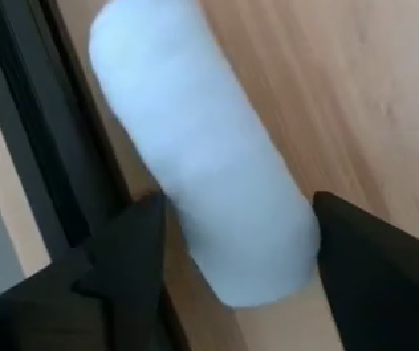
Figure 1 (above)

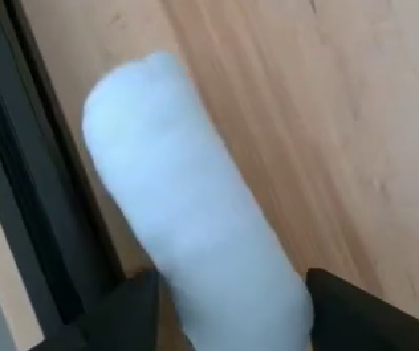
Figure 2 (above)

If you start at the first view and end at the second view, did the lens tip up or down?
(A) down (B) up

B

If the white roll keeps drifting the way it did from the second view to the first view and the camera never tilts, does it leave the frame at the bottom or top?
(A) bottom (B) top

B

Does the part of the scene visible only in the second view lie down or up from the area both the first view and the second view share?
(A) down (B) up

B

